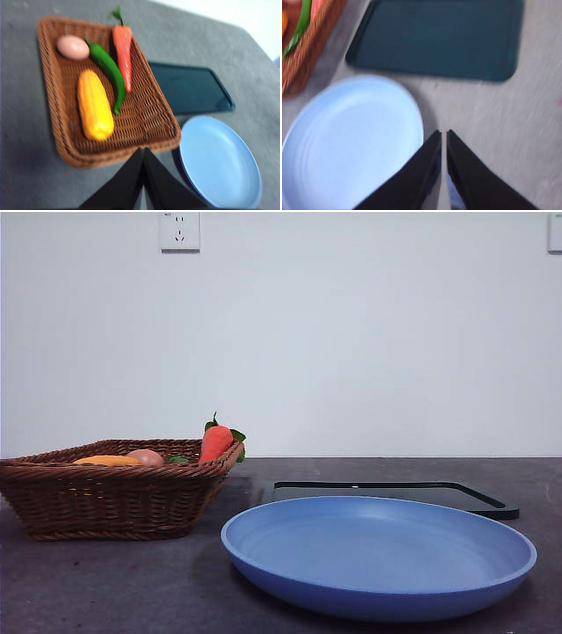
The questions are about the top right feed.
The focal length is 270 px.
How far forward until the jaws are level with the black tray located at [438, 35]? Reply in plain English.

The along-axis distance from the fingertips to the black tray located at [438, 35] works out to 30.4 centimetres.

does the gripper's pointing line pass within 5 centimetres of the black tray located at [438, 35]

yes

